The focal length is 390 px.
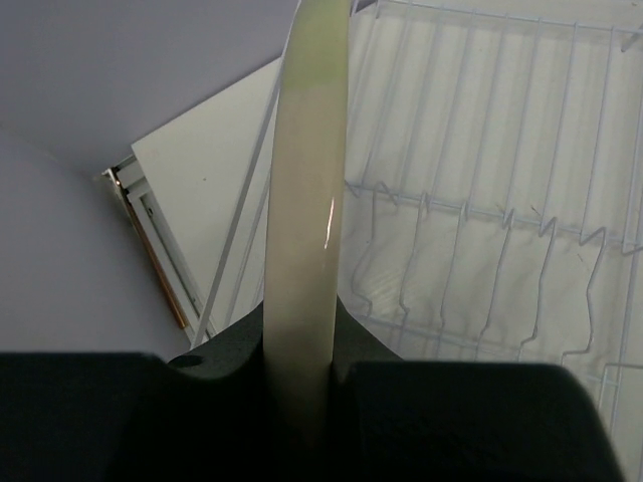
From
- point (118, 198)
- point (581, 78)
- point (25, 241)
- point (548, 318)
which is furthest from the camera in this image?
point (118, 198)

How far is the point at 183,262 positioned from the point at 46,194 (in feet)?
0.407

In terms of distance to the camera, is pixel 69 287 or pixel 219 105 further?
pixel 219 105

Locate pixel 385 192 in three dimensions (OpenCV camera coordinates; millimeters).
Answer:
(59, -46, 357)

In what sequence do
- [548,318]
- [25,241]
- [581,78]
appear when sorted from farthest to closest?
1. [581,78]
2. [548,318]
3. [25,241]

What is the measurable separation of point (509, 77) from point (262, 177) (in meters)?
0.249

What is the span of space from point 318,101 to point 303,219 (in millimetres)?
24

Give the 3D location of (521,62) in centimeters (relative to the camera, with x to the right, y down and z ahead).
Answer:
(18.9, -17.0, 36.5)

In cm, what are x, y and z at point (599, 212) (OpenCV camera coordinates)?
(23.8, -2.7, 33.2)

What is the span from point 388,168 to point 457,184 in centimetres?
6.3

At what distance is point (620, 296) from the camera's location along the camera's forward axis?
0.317 meters

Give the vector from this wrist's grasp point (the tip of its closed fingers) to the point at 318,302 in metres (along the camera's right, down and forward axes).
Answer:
(0.006, -0.006, -0.070)

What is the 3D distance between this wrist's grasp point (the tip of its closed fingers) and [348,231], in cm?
20.9

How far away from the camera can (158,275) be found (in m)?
0.395

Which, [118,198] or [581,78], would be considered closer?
[581,78]

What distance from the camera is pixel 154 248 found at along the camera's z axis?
1.284 feet

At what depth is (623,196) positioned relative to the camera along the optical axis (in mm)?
332

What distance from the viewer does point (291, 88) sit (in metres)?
0.080

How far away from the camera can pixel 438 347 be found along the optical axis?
0.327 m

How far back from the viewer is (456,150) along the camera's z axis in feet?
1.170

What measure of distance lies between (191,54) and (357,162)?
176mm

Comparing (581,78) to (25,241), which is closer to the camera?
(25,241)

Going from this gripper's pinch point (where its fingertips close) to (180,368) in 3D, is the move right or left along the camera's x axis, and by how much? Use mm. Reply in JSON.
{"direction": "left", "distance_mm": 19}

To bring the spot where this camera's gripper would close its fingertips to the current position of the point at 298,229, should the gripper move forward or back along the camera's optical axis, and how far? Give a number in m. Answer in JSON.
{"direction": "back", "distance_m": 0.071}

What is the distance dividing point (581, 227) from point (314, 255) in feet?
1.107

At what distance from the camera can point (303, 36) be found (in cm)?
8.3

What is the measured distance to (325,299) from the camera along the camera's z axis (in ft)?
0.263
